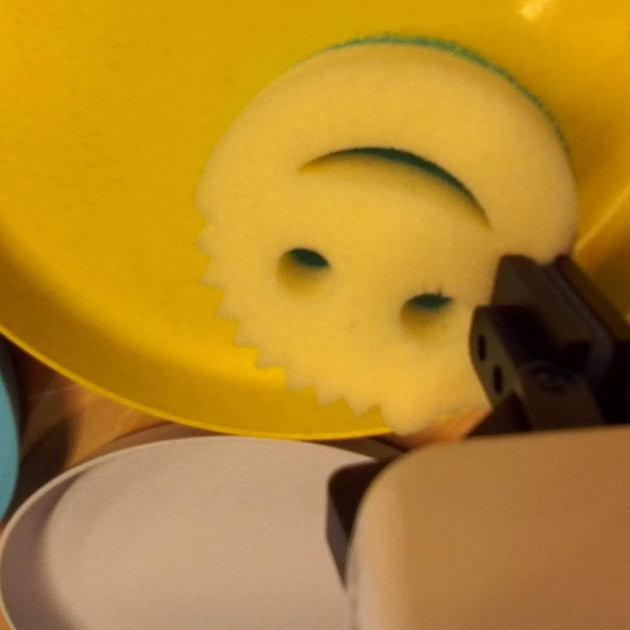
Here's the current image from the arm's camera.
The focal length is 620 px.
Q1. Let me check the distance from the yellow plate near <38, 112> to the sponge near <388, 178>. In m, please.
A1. 0.110 metres

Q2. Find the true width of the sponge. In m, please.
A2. 0.077 metres

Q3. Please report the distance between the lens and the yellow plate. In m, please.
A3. 0.188 metres

